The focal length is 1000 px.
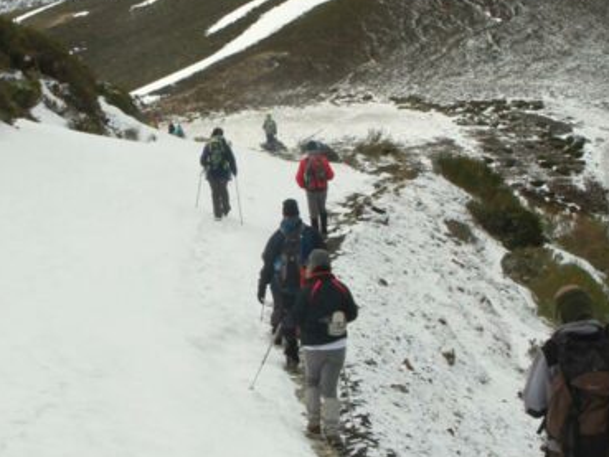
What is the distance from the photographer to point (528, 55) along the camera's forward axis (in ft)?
142

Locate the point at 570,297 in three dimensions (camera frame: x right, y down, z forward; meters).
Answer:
(1.73, 0.44, 6.81)

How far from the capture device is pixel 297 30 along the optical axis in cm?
4987

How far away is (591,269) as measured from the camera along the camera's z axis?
21.4 m

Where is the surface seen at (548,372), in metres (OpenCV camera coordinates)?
(1.56, 0.91, 6.71)

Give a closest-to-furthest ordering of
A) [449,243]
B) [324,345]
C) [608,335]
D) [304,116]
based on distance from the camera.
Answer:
[608,335] < [324,345] < [449,243] < [304,116]

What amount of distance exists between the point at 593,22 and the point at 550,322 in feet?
103

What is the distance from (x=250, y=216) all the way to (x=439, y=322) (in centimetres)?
490

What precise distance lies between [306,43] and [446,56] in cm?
724

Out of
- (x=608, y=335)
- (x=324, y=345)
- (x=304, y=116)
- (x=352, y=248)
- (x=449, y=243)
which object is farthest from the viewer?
(x=304, y=116)

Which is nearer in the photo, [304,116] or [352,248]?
[352,248]

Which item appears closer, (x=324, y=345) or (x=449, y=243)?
(x=324, y=345)

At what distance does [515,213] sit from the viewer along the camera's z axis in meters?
21.9

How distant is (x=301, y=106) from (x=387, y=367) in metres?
30.2

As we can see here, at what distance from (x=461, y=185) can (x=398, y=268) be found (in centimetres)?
1018

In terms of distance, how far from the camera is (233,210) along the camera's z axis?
17615 millimetres

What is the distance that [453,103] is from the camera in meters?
38.9

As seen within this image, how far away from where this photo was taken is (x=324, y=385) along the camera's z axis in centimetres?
909

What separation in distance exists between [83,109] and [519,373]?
16860 mm

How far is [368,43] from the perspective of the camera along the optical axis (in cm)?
4658

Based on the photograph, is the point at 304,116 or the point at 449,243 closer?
the point at 449,243

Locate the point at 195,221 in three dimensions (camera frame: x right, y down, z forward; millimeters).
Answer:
(-1792, -115, 16308)

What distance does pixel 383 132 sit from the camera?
3288 centimetres
